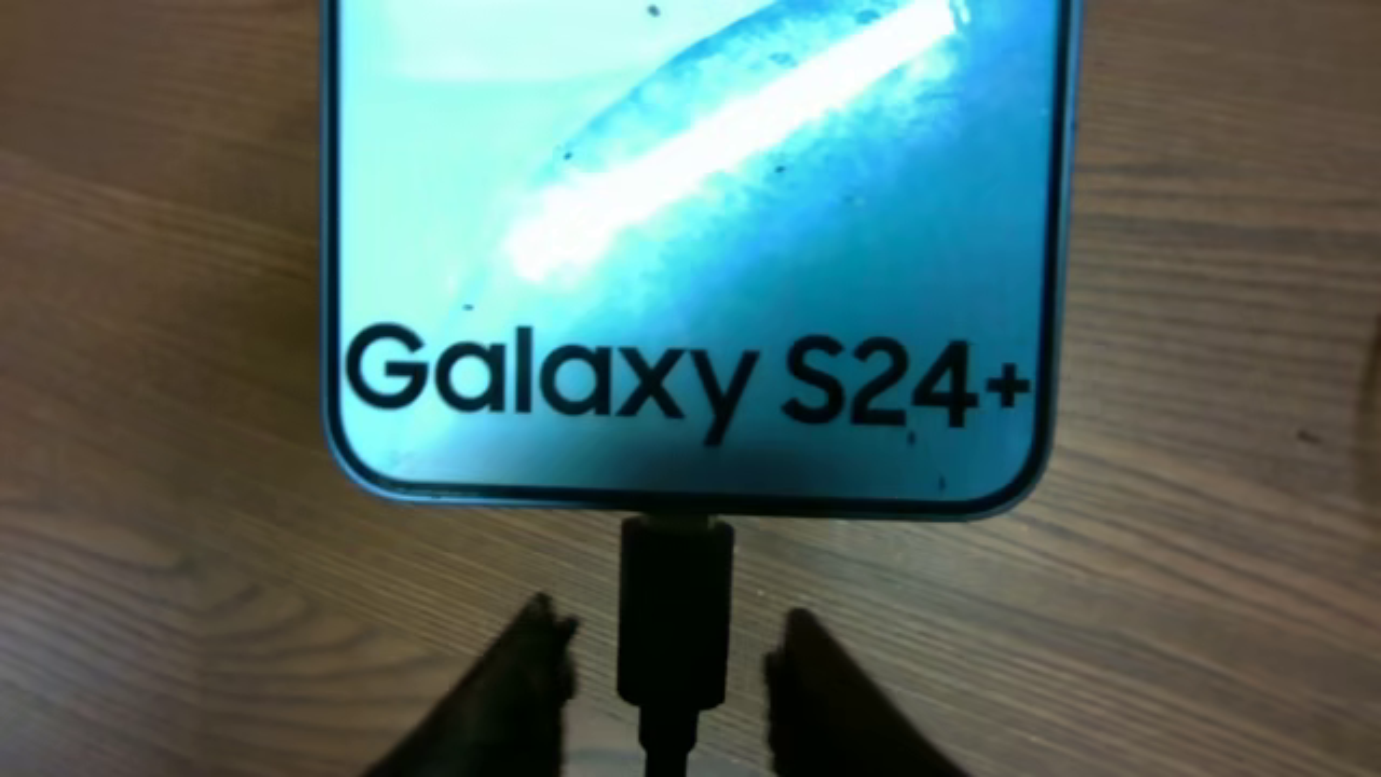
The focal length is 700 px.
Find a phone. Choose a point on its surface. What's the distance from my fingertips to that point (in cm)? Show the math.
Where the fingertips would meet: pixel (682, 643), depth ≈ 9.5 cm
Phone: pixel (698, 208), depth ≈ 7.1 cm
Ahead = object depth - fingertip depth = 7.1 - 9.5 = -2.4 cm
Right of the fingertips ≈ 0.2 cm
Down from the fingertips ≈ -5.3 cm
Straight-line distance = sqrt(ahead^2 + right^2 + down^2) = sqrt((-2.4)^2 + 0.2^2 + (-5.3)^2) = 5.8 cm
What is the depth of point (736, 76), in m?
0.070
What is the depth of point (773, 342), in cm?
7.2
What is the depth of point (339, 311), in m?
0.073
